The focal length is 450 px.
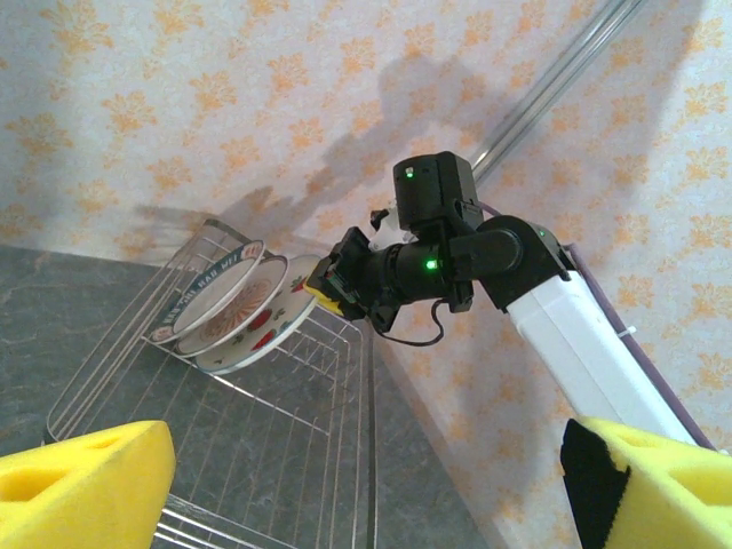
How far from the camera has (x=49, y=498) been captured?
64mm

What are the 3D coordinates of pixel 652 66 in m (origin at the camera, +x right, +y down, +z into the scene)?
(0.441, -0.315, 0.672)

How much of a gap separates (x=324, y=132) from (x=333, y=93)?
5.8 centimetres

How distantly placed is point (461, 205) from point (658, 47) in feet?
1.785

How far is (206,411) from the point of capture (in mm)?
552

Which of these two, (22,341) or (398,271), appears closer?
(398,271)

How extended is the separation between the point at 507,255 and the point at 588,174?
48.5 centimetres

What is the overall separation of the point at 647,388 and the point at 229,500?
0.422 meters

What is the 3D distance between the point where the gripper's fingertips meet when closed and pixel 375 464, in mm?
612

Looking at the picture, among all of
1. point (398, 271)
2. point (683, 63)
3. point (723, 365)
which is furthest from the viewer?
point (683, 63)

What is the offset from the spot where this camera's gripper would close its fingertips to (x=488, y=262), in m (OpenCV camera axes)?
(0.097, -0.045, 0.248)

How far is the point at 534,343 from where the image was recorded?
1.113ft

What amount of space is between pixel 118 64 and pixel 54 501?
51.3 cm

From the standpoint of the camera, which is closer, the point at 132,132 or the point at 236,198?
the point at 132,132

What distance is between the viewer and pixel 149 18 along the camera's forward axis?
17.48 inches

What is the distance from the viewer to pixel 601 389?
1.039ft

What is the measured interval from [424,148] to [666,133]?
0.355 metres

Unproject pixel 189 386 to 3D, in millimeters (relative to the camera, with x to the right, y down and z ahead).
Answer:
(-215, 138, 562)

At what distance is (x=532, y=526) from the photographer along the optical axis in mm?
713

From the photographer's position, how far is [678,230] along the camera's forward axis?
2.056 feet

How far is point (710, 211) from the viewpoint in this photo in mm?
605

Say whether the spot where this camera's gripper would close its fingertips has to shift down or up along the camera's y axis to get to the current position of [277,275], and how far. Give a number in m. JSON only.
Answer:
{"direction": "up", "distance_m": 0.035}

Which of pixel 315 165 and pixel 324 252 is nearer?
pixel 315 165

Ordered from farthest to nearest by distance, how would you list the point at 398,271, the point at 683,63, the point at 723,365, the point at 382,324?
the point at 683,63 → the point at 723,365 → the point at 382,324 → the point at 398,271

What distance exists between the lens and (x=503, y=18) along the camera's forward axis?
63.4 cm

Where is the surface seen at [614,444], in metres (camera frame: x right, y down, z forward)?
(0.043, 0.029, 0.075)

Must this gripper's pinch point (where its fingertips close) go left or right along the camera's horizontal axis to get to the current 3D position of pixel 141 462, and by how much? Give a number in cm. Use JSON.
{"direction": "left", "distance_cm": 4.3}
